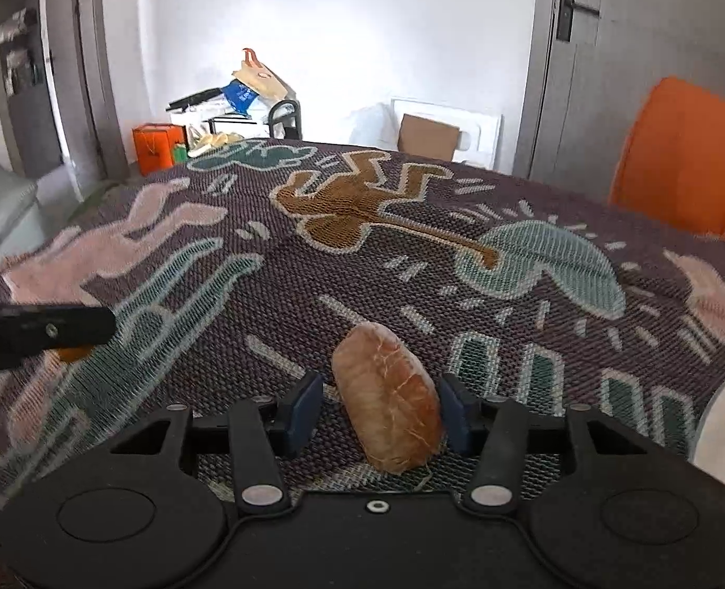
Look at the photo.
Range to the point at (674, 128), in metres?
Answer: 0.397 metres
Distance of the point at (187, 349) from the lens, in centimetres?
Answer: 18.2 centimetres
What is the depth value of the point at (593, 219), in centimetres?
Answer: 28.6 centimetres
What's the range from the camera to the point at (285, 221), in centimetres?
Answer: 27.7 centimetres
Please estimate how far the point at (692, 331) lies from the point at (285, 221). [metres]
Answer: 0.291 metres
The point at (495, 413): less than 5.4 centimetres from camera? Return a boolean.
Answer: false
